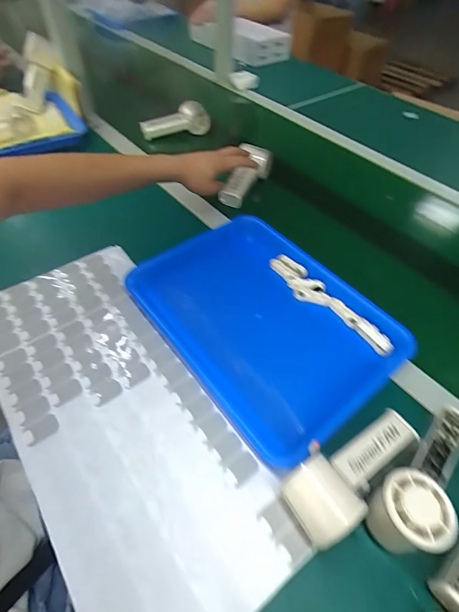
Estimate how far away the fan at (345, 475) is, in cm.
33.2
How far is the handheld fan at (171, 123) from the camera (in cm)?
82.5
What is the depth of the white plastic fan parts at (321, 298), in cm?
48.5
